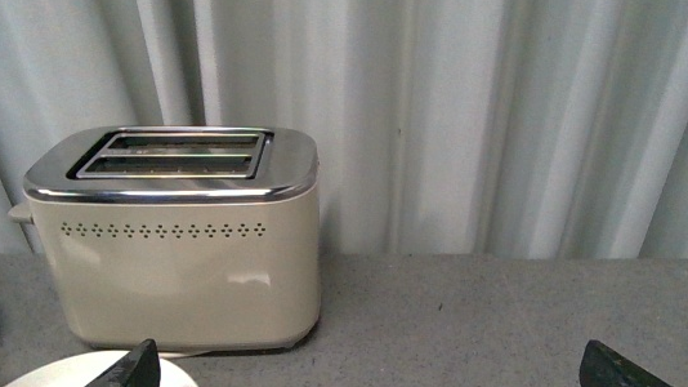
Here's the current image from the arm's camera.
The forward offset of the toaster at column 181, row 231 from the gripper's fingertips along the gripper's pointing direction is 0.290 metres.
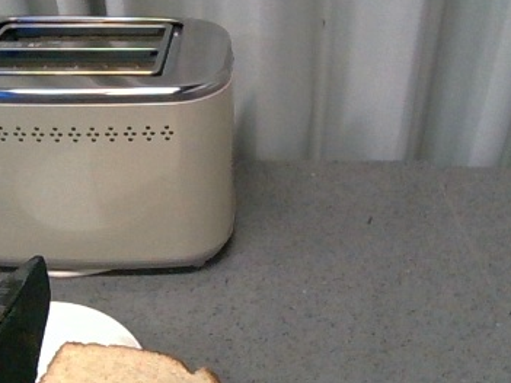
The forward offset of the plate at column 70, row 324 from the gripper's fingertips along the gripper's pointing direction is 0.236 metres.
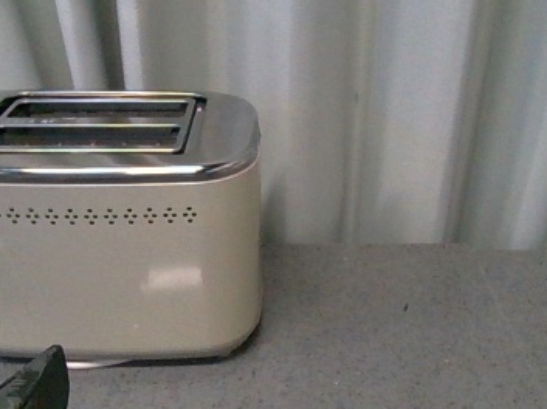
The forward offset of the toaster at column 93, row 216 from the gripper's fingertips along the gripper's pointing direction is 0.289 metres.
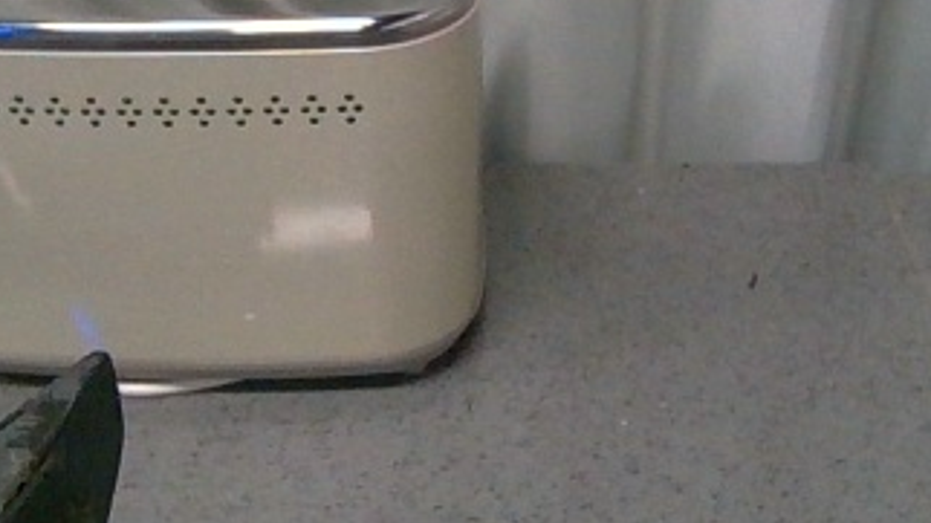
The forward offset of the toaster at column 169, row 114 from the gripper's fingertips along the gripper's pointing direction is 0.289 metres.
